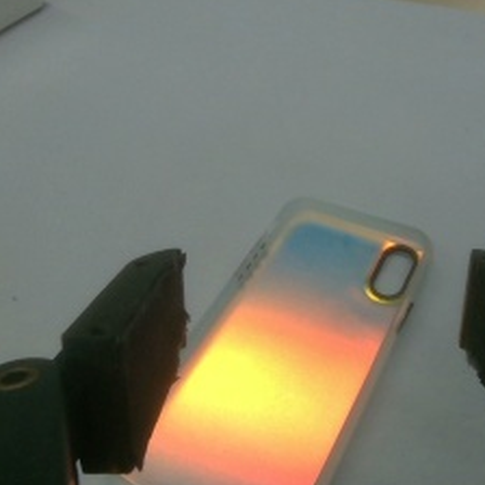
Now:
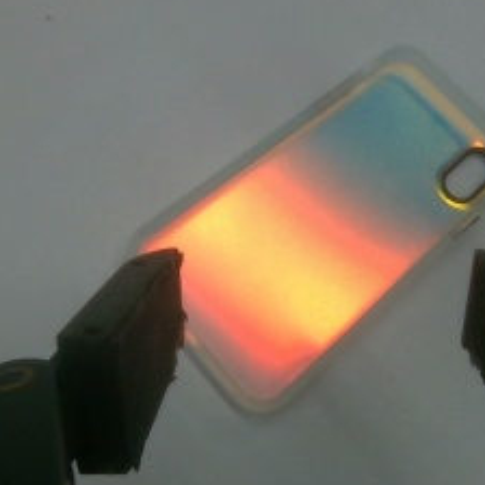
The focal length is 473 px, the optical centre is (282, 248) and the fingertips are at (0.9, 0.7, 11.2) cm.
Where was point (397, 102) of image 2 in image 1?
[308, 241]
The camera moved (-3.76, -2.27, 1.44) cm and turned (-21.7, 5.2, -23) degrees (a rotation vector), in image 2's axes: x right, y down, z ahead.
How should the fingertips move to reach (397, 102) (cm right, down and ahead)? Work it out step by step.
Same point in image 1: (308, 241)
Lens distortion: small
Without the rotation = (308, 241) rotated by (21.7, -5.2, 23) degrees = (305, 60)
Disparity in x = 305 - 397 = -92 px
Pixels from centre = 305 - 282 = 23 px
Depth = (focal length · move right - pixels from centre · move ahead) / disparity = (473 · (-3.76) - 23 · 1.44) / (-92) = (-1778.48 - 33.12) / (-92) = -1811.6 / (-92) = 19.7 cm
Right of the camera = (x - centre x) · depth / focal length = (397 - 282) · 19.7 / 473 = 4.8 cm
Down from the camera = (y - centre y) · depth / focal length = (102 - 248) · 19.7 / 473 = -6.1 cm
From the fingertips = (right, down, depth) - fingertips = (4.8, -6.1, 19.7) - (0.9, 0.7, 11.2) = (3.9, -6.8, 8.5) cm
Is that point where the fingertips would close? no
